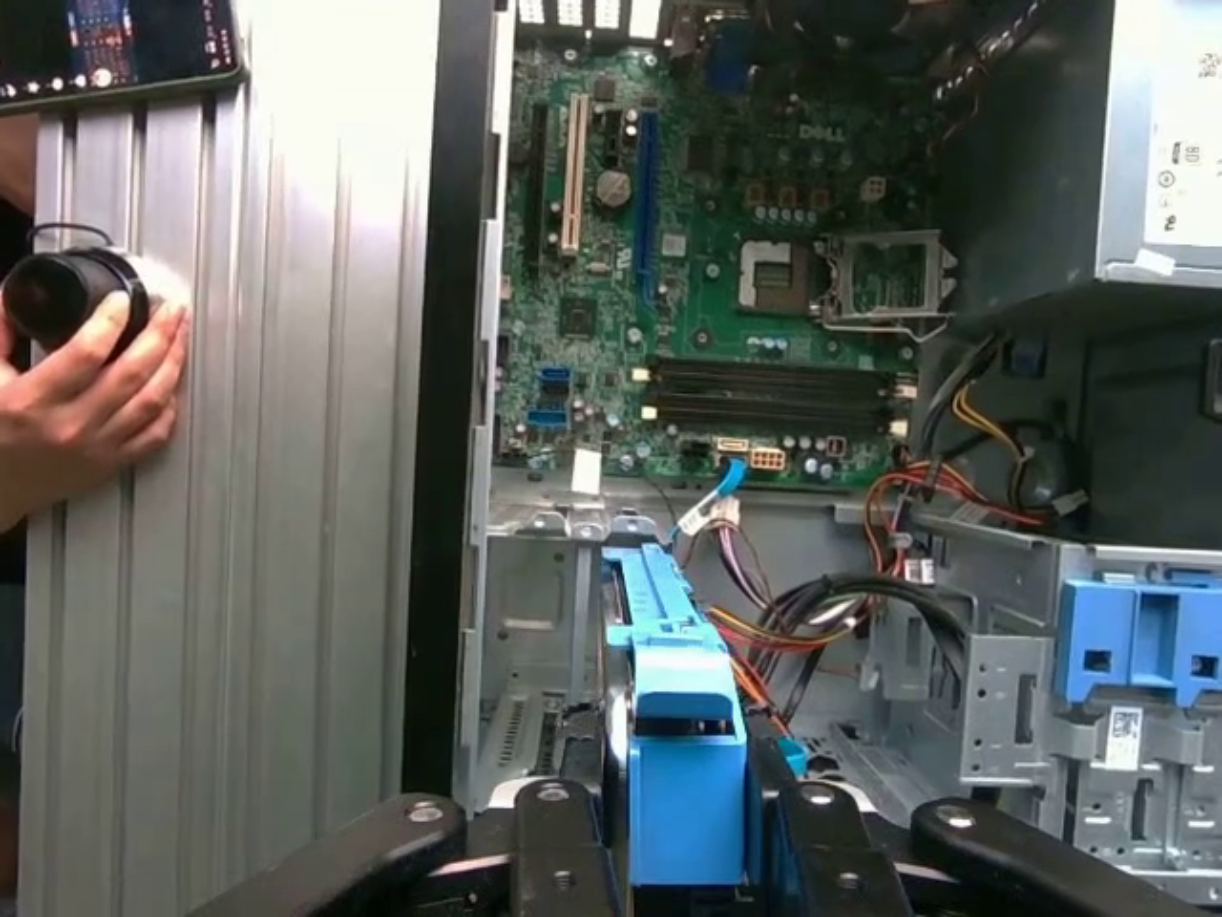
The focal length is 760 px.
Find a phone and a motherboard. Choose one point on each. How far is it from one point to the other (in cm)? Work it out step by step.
Phone: pixel (69, 52), depth ≈ 42.1 cm
Motherboard: pixel (722, 253), depth ≈ 43.0 cm
Difference in the image plane ≈ 38.5 cm
Depth difference = 43.0 - 42.1 = 0.9 cm
Straight-line distance = √(difference in the image plane² + depth difference²) = √(38.5² + 0.9²) = 38.5 cm
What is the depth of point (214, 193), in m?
0.436
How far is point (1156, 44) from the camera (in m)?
0.292
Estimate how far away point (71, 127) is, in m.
0.434
